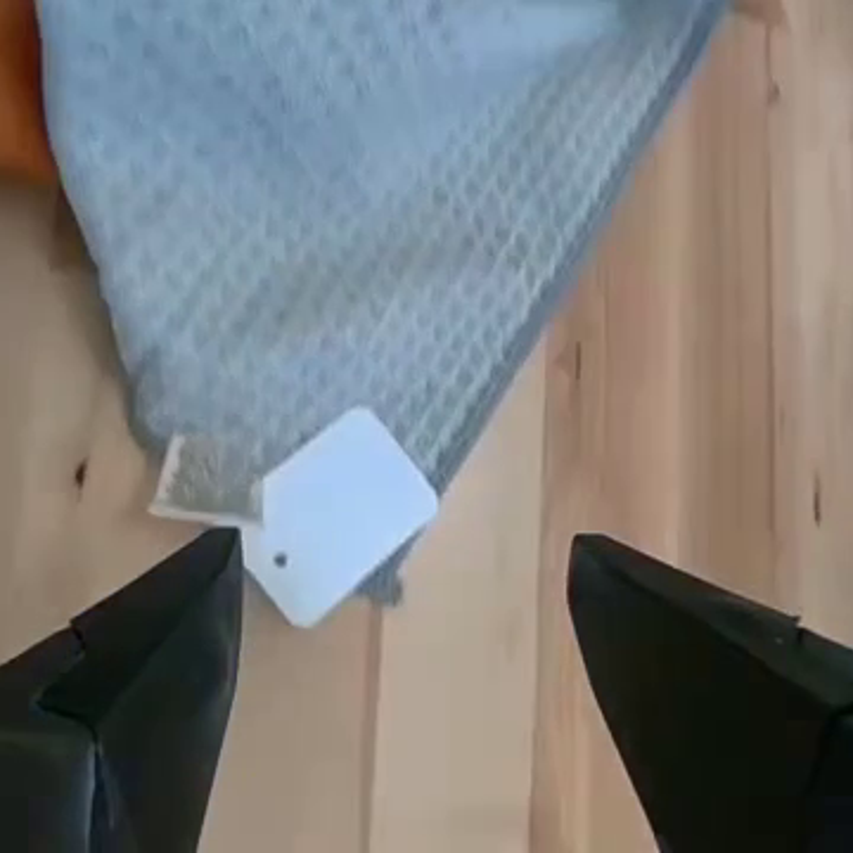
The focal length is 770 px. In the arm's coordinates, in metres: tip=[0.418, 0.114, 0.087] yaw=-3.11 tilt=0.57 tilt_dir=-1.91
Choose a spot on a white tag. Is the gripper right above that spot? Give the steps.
White tag: at (337, 515)
Where the gripper would land: (302, 561)
Error right in the image ≈ 0.009 m
Error up in the image ≈ 0.012 m
Image right, in the arm's axes = (cos(yaw), sin(yaw)) = (cos(-3.11), sin(-3.11)) = (-1.000, -0.032)
Image up, in the arm's axes = (-sin(yaw), cos(yaw)) = (0.032, -1.000)
Move = error right × image right + error up × image up = 0.009 × (-1.000, -0.032) + 0.012 × (0.032, -1.000) = (-0.009, -0.012) m
New position = tip + move = (0.418, 0.114) + (-0.009, -0.012) = (0.409, 0.102) m
Distance to move = √((-0.009)² + (-0.012)²) = 0.015 m
Lined up (within 0.02 m)? 0.015 < 0.02, so yes
